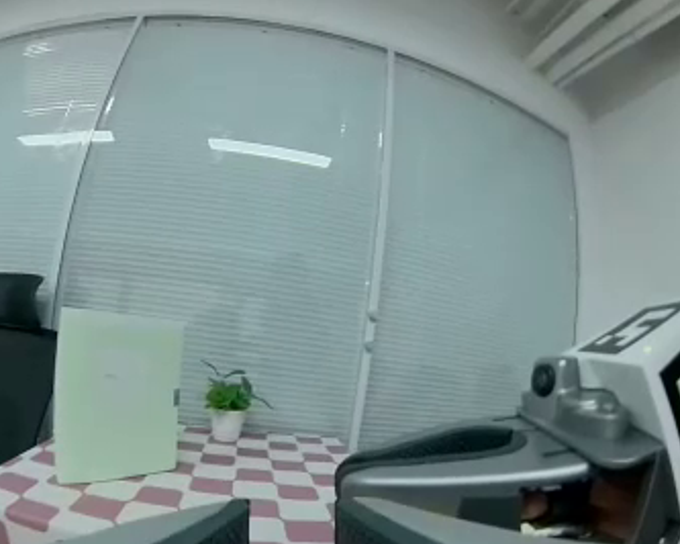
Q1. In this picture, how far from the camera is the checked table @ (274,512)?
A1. roughly 42.2 cm

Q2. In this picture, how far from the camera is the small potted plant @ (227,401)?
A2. roughly 76.2 cm

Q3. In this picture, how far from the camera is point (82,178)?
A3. roughly 91.1 cm

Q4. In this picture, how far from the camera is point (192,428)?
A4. roughly 79.0 cm

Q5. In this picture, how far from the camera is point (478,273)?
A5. roughly 124.9 cm

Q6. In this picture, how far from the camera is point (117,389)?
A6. roughly 44.1 cm

